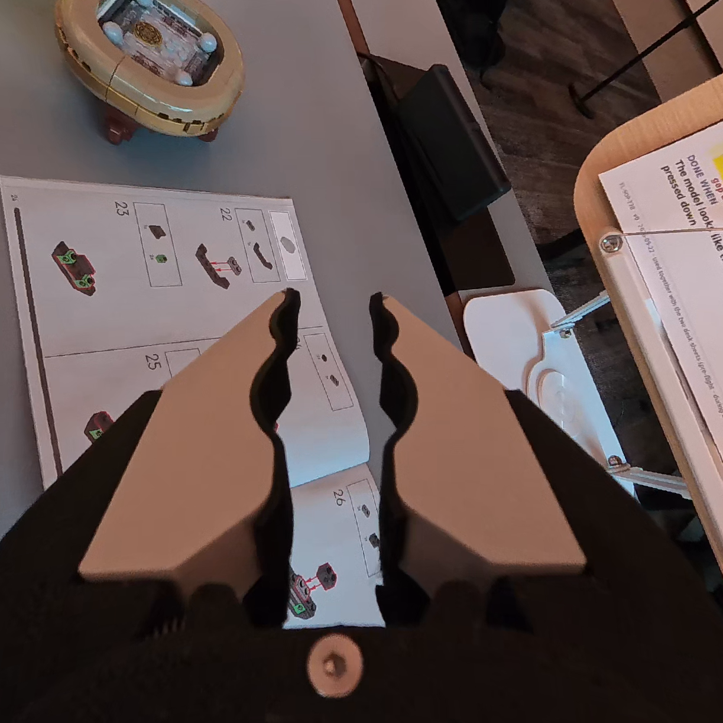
### Pixel <152, 353> is how far from the camera? Measure in centimeters.
25.3

### Pixel <533, 476> vs pixel <571, 33>, which is nearer the lens?
pixel <533, 476>

### Quick one: depth of pixel <120, 531>? Measure in centimeters.
6.8

### From the camera, how far is pixel <339, 197>? Measure in centimeters.
37.4

### What depth does the camera see pixel <383, 722> at? Measure in centimeters.
4.9

### Find the depth of pixel <655, 221>. Measure in centimeters.
29.9

